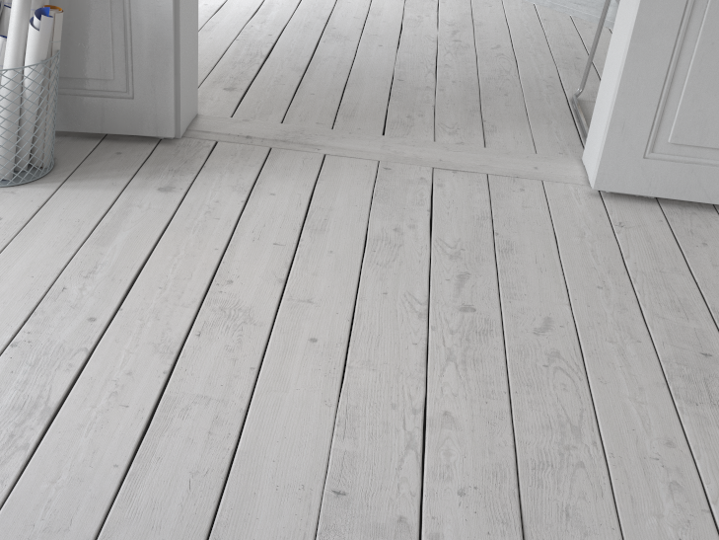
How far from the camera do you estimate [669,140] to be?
102 inches

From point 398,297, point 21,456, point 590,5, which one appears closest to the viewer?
point 21,456

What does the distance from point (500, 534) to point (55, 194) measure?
1.53m

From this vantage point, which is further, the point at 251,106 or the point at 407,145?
the point at 251,106

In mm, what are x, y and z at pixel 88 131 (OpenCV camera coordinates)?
(-847, -431, 2689)

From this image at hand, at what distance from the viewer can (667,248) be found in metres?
2.45

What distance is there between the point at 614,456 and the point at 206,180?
140cm

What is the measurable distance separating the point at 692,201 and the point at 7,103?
6.67ft

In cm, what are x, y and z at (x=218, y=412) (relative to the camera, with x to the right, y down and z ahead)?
(-27, 28, 170)

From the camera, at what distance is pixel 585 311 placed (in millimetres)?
2133

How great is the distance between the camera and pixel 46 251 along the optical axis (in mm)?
2130

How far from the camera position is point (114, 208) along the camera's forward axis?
234 centimetres

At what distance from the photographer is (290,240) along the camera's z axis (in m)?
2.29

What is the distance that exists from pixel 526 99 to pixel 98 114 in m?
1.64

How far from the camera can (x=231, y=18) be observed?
13.1 feet

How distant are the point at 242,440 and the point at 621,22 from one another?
5.72 ft

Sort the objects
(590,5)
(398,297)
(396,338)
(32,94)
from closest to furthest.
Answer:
(396,338) < (398,297) < (32,94) < (590,5)

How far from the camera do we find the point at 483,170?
9.13 ft

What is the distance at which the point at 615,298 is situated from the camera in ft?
7.21

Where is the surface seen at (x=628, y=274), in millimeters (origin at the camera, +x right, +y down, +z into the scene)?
(704, 12, 2317)

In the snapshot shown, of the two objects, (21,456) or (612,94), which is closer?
(21,456)

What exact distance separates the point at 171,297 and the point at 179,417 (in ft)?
1.34

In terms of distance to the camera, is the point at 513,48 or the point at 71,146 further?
the point at 513,48
